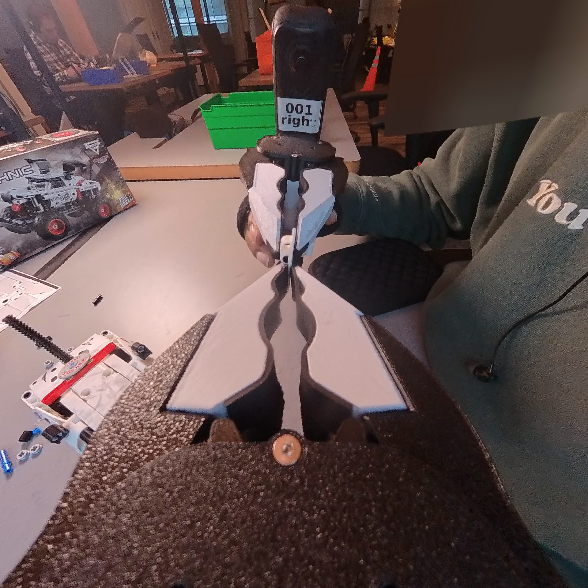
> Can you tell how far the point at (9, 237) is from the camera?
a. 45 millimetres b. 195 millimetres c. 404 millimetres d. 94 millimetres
c. 404 millimetres
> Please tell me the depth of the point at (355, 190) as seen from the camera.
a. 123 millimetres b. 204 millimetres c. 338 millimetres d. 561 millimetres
c. 338 millimetres
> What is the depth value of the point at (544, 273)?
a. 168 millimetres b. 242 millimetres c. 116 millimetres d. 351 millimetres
a. 168 millimetres
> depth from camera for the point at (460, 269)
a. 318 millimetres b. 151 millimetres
a. 318 millimetres
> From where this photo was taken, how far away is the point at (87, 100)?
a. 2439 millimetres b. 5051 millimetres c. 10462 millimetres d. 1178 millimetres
a. 2439 millimetres
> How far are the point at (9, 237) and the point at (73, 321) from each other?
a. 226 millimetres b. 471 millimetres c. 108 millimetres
a. 226 millimetres
